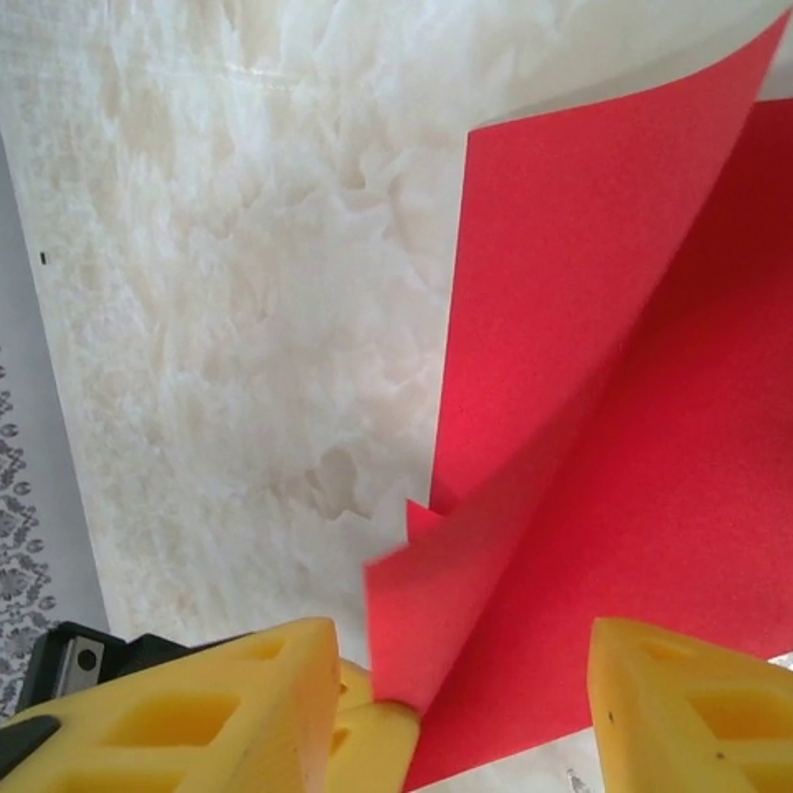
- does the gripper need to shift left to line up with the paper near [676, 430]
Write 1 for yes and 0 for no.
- 0
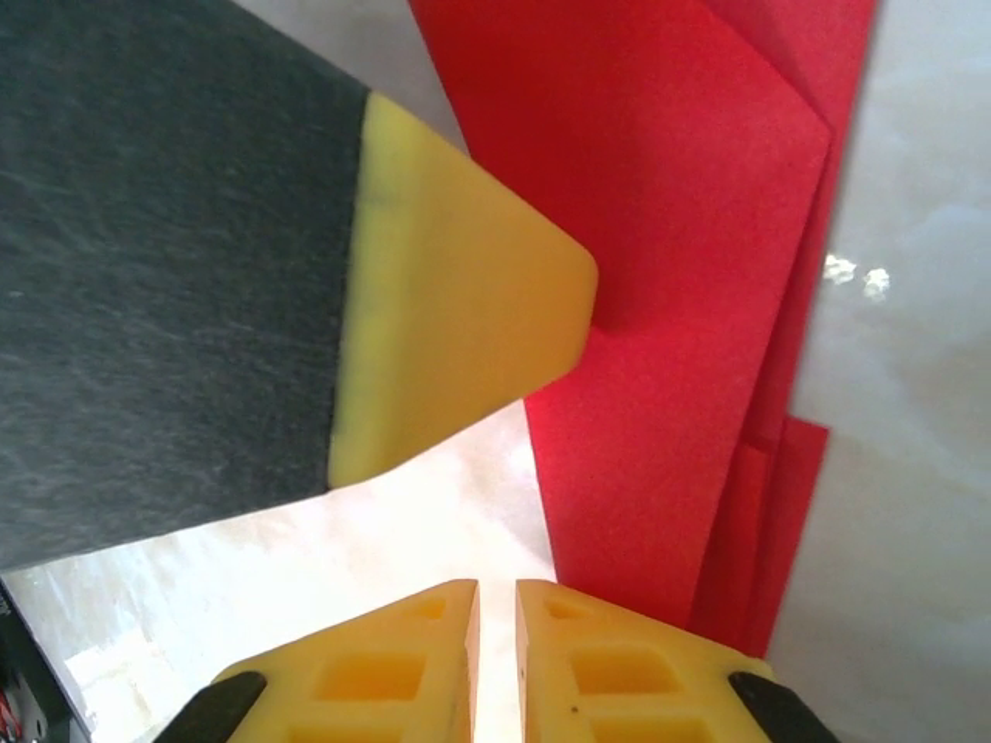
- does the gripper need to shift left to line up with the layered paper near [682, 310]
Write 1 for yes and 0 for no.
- 0
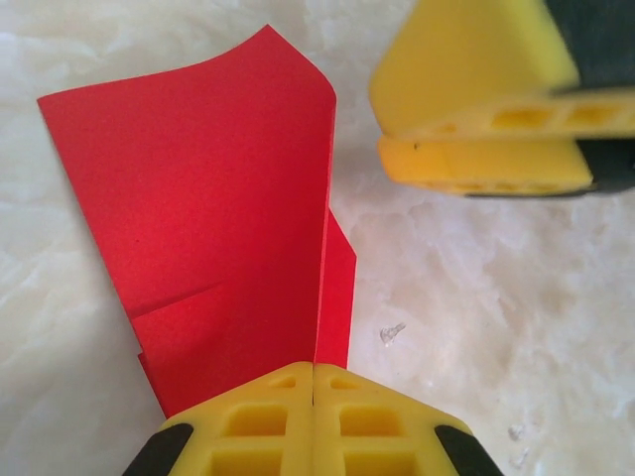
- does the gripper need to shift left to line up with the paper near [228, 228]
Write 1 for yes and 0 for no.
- 1
